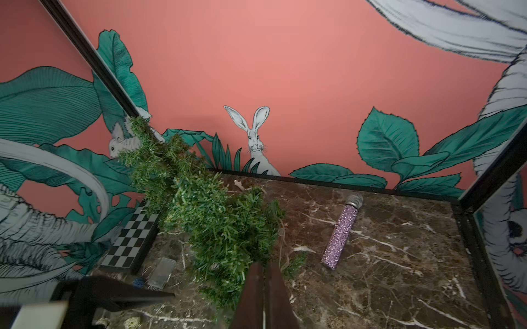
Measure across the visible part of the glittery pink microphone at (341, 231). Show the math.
Real span: about 22.6 cm
Opposite edges: (326, 266), (358, 193)
Apparent span = sqrt((358 - 326)^2 + (266 - 193)^2) = 80 px
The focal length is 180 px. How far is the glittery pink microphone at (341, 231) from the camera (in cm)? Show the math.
Depth = focal length * real span / apparent span = 180 * 22.6 / 80 = 50.9 cm
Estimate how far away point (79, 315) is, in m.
0.169
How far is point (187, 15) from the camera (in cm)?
48.7
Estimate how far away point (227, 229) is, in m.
0.271
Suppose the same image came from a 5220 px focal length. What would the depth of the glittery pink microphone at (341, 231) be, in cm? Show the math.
Depth = focal length * real span / apparent span = 5220 * 22.6 / 80 = 1474.7 cm
